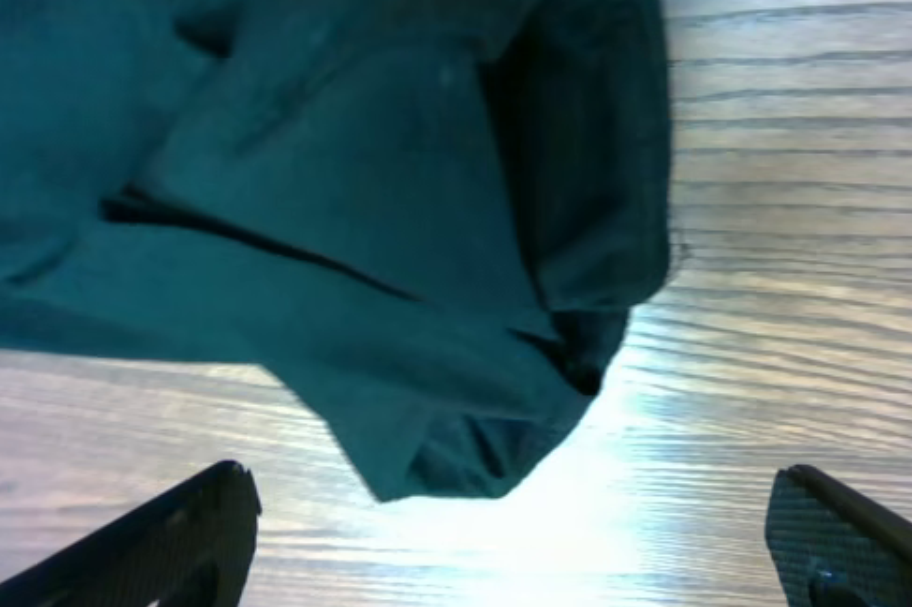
Q1. Give me the fingertip distance to the black garment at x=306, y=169. [cm]
A1. 13.5 cm.

